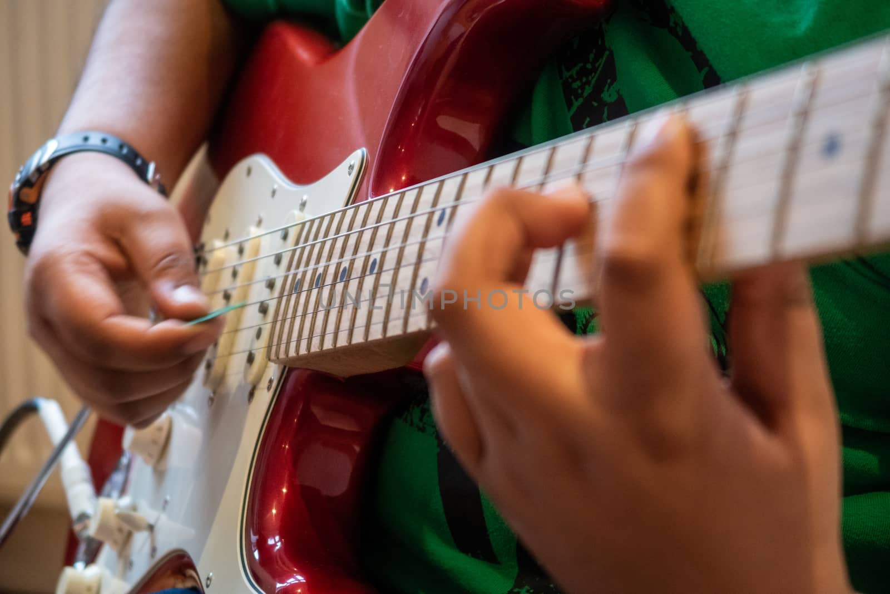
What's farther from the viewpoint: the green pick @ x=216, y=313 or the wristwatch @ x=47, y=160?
The wristwatch
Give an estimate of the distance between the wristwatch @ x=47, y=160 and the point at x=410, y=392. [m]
0.227 m
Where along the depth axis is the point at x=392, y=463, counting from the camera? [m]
0.393 m
